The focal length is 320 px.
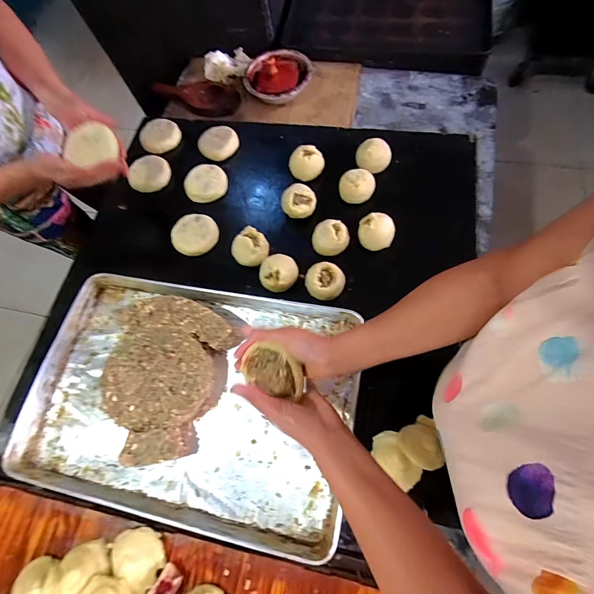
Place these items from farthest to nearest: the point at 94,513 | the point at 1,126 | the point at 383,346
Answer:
the point at 1,126 > the point at 94,513 > the point at 383,346

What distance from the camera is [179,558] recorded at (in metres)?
0.52

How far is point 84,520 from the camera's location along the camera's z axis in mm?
552

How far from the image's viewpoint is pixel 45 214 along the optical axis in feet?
2.79

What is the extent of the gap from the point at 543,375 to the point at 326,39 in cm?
112.2

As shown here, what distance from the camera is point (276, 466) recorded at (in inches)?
22.54

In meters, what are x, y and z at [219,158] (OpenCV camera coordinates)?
(-0.205, -0.365, 0.859)

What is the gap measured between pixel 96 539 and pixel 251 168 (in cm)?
83.3

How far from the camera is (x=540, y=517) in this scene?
0.20 metres

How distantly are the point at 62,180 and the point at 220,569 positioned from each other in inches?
28.80

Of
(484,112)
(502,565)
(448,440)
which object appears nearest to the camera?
(502,565)

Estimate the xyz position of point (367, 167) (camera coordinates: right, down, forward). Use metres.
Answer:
(0.166, -0.307, 0.767)

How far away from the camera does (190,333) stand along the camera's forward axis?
0.62 metres

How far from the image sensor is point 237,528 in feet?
1.72

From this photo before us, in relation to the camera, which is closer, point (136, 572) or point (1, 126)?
point (136, 572)

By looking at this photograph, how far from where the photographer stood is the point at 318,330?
25.83 inches

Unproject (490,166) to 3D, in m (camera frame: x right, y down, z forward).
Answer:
(0.476, -0.321, 0.799)

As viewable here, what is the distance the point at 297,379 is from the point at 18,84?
78.7 centimetres

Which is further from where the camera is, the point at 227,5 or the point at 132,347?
the point at 227,5

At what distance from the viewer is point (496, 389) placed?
0.29 metres

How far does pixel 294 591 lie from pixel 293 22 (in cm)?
135.1

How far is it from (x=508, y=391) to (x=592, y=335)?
3.18 inches

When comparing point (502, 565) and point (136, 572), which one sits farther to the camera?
point (136, 572)
